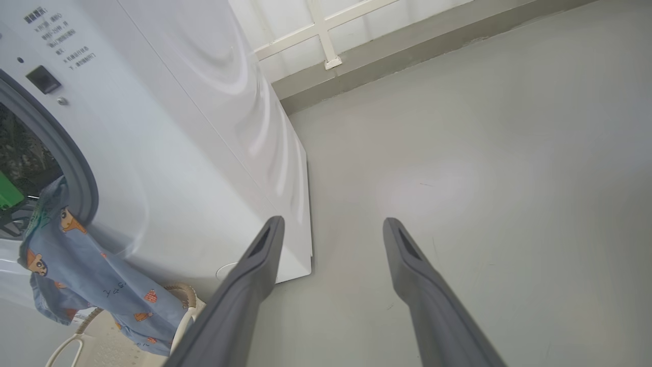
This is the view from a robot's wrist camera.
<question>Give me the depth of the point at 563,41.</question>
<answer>63.3 cm</answer>
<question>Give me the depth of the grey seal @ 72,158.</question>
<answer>25.7 cm</answer>
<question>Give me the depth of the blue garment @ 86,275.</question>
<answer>31.9 cm</answer>
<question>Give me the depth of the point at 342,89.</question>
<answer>87.6 cm</answer>
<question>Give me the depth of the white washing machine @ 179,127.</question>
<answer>22.8 cm</answer>
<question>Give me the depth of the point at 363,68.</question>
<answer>84.0 cm</answer>
